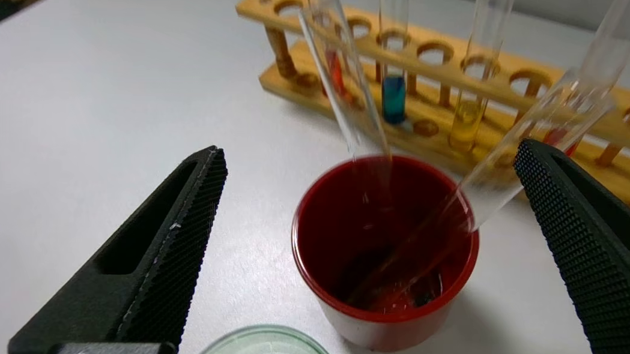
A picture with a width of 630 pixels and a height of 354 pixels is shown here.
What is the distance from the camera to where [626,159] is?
0.832 ft

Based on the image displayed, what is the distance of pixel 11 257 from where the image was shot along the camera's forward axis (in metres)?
0.298

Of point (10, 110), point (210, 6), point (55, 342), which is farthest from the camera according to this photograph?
point (210, 6)

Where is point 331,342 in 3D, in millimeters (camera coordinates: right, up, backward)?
(10, -98, -231)

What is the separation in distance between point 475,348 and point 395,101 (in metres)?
0.172

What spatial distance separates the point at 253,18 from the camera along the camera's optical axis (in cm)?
29.7

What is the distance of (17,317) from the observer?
269 mm

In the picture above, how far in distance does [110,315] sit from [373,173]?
13.4 cm

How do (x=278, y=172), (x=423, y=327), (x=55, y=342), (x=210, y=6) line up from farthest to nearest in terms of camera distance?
(x=210, y=6)
(x=278, y=172)
(x=423, y=327)
(x=55, y=342)

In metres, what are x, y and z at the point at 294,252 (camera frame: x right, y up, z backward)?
(-0.009, -0.032, -0.169)

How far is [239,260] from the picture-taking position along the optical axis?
27.2 cm

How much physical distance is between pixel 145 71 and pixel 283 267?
274mm

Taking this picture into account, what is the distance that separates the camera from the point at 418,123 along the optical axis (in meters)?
0.302

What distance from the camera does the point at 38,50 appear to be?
1.528 ft

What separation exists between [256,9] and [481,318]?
0.262 m

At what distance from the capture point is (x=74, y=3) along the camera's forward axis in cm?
52.5

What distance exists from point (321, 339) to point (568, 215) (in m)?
0.176

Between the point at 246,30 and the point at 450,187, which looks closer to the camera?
the point at 450,187

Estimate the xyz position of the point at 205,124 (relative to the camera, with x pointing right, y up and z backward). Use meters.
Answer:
(-0.097, 0.047, -0.356)

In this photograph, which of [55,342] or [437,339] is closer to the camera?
[55,342]

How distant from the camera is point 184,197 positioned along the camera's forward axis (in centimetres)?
9.9

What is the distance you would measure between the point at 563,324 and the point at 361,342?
12.0 centimetres

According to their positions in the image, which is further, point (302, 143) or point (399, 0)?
point (302, 143)
